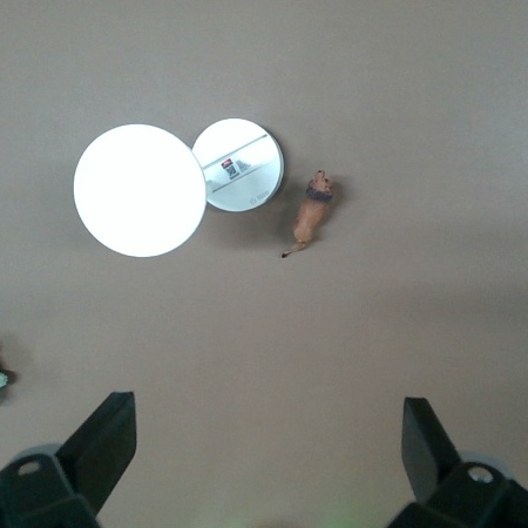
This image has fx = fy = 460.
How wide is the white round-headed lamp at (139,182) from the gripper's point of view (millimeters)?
The span of the white round-headed lamp at (139,182) from edge to edge is 115 millimeters.
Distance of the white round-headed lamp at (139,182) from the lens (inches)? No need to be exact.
The camera sees the white round-headed lamp at (139,182) at a depth of 16 inches.
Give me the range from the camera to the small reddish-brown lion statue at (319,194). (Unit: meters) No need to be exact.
The z-distance from the camera to the small reddish-brown lion statue at (319,194) is 0.54 meters.
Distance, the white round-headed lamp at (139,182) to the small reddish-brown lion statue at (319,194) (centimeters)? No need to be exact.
The white round-headed lamp at (139,182) and the small reddish-brown lion statue at (319,194) sit about 22 centimeters from each other.
